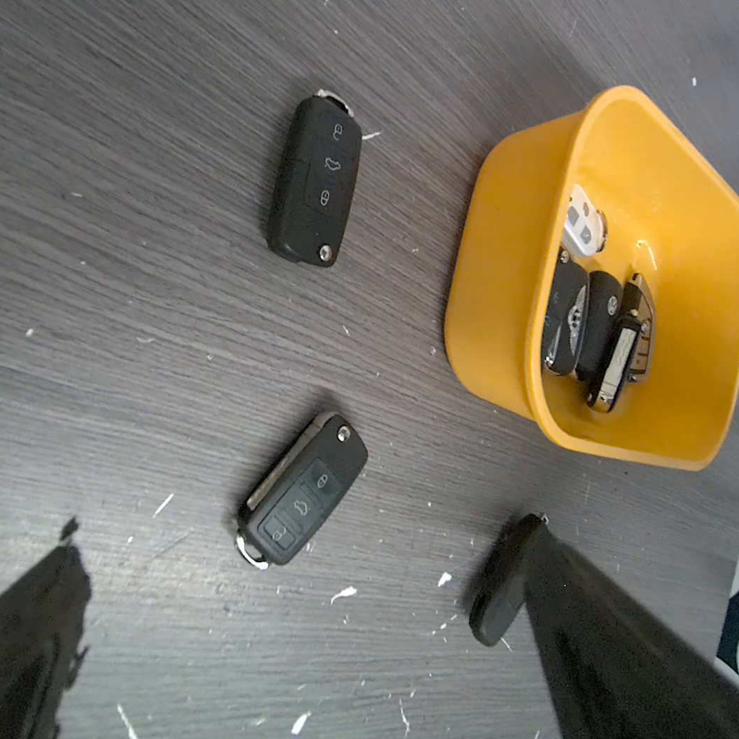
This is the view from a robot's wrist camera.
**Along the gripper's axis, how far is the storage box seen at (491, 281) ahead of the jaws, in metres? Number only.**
0.146

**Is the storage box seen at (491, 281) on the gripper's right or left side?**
right

